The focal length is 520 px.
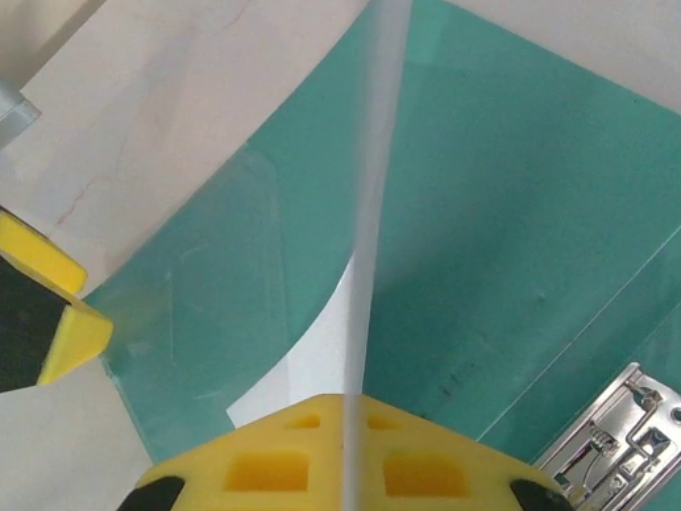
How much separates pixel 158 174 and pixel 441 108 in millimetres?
208

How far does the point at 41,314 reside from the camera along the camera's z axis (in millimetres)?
208

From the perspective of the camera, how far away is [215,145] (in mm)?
360

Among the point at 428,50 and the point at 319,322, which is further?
the point at 428,50

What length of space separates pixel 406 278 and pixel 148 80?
0.296 meters

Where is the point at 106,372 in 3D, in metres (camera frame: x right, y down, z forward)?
(-0.146, 0.072, 0.323)

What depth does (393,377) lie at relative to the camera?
248 millimetres

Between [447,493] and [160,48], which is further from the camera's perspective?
[160,48]

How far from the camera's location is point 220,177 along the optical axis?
346 mm

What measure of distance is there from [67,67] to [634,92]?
48.0 centimetres

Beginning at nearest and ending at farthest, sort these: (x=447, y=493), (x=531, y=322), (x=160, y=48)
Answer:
1. (x=447, y=493)
2. (x=531, y=322)
3. (x=160, y=48)

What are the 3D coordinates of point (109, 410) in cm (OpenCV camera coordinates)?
(-13.8, 9.3, 31.2)

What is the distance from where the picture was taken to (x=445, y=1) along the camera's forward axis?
1.053 feet

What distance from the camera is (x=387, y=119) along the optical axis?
0.309m

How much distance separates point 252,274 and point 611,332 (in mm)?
188

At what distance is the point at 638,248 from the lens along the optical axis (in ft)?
0.738

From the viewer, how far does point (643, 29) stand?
26.3 cm

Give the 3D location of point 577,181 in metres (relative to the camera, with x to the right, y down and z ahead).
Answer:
(0.114, -0.036, 0.246)

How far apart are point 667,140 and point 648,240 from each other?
5.1cm

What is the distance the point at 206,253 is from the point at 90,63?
0.899 feet

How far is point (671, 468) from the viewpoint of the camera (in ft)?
0.634

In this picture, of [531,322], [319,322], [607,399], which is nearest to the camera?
[607,399]

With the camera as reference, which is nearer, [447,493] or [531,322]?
[447,493]
